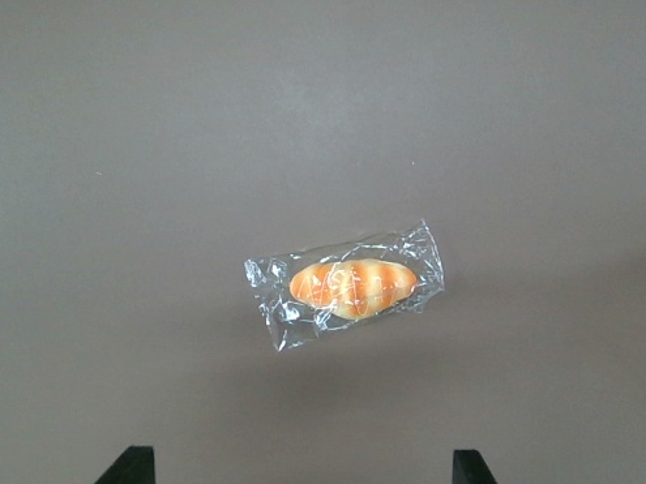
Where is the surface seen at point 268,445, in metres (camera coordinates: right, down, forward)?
(-0.061, 0.228, 0.556)

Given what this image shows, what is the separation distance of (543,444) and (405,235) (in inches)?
11.54

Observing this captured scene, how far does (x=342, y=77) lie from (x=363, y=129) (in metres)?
0.056

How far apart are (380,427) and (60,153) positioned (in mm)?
447

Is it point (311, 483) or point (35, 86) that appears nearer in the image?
point (35, 86)

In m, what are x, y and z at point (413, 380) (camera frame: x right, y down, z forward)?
(0.100, 0.154, 0.551)

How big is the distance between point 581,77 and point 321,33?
0.882 feet

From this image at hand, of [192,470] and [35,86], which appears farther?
[192,470]

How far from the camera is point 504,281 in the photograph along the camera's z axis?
1.783ft

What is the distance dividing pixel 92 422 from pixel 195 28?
43.3cm

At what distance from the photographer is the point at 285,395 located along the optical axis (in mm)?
551

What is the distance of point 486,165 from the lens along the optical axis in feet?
1.736

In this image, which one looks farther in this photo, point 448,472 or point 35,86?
point 448,472

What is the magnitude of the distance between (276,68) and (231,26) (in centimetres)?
5.9

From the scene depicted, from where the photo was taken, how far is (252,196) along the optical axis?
1.745ft

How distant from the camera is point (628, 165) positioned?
1.730 feet

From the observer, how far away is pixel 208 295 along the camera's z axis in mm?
541

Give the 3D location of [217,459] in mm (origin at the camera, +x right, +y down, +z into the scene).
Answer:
(-119, 245, 558)

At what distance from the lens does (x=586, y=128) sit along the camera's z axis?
0.523m

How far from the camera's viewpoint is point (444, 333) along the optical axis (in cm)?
54.8

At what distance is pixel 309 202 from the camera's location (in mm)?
533
